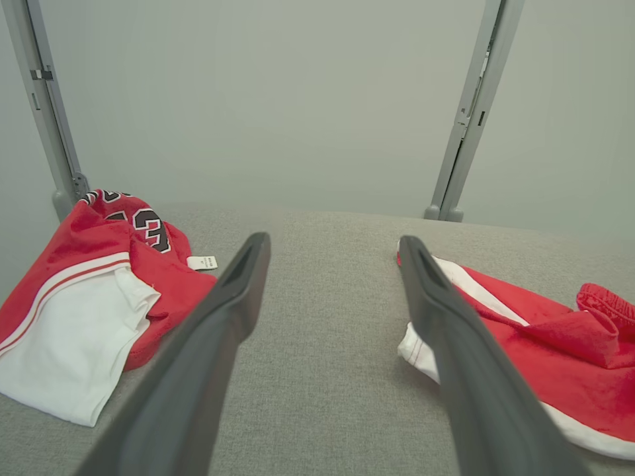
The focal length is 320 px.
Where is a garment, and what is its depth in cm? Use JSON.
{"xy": [108, 289], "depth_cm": 28.6}
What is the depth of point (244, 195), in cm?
89.1
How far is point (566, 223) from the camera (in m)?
0.896
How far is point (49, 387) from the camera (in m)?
0.237
